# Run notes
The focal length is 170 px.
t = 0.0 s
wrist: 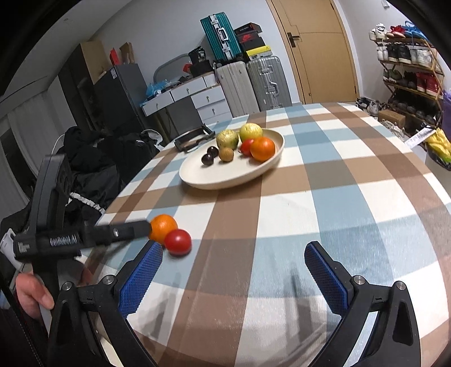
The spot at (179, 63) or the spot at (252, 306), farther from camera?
The spot at (179, 63).
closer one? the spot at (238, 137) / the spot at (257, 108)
The spot at (238, 137).
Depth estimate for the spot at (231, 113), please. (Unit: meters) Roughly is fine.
1.8 metres.
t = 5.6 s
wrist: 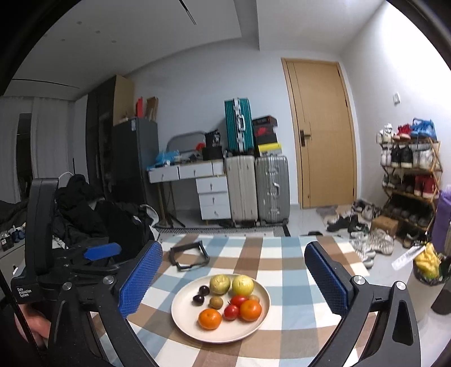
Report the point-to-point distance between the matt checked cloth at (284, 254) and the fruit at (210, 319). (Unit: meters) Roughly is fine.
0.3 metres.
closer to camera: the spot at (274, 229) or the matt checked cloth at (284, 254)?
The matt checked cloth at (284, 254).
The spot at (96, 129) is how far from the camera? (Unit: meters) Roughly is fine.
2.1 metres.
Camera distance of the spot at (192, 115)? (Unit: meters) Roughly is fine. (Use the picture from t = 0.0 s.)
2.2 metres.
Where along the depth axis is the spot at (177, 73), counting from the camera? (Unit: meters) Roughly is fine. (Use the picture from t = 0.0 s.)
1.8 metres.
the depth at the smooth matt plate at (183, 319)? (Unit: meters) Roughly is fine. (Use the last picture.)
0.3 metres.
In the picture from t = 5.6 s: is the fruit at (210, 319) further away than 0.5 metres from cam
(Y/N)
N.
